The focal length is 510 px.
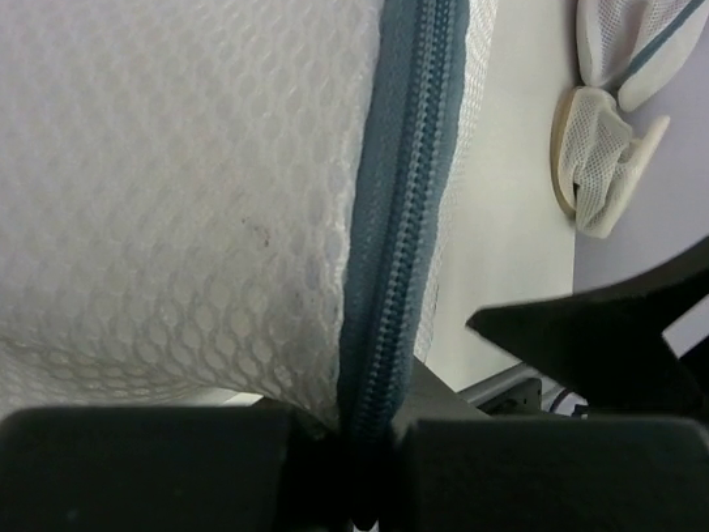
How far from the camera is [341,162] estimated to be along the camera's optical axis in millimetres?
69

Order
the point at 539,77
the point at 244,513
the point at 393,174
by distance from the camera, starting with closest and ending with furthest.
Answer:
the point at 244,513 < the point at 393,174 < the point at 539,77

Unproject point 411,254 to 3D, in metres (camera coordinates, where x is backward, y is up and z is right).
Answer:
(-0.067, 0.002, 0.008)

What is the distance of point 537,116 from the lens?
0.531 metres

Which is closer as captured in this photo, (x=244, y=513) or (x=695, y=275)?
(x=244, y=513)

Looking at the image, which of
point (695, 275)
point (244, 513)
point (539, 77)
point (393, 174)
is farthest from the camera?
point (539, 77)

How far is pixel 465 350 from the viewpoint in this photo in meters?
0.441

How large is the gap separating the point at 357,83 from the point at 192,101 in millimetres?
28

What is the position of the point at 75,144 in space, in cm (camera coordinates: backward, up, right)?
(-8.4, 2.0, -4.6)

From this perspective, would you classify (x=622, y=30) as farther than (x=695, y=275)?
Yes

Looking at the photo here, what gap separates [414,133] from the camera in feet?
0.219

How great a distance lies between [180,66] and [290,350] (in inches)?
1.97

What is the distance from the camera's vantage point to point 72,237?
8.3 centimetres

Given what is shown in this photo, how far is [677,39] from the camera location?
527mm

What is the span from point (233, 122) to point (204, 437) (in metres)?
0.056

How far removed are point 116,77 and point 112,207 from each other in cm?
2.3

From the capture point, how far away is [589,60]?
0.571m

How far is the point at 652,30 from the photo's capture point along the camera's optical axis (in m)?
0.518

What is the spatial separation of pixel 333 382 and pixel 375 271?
1.7 cm

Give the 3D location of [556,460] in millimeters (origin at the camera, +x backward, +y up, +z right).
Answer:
(-32, -12, 13)

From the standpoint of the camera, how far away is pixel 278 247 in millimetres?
72

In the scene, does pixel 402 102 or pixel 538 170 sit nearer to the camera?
pixel 402 102
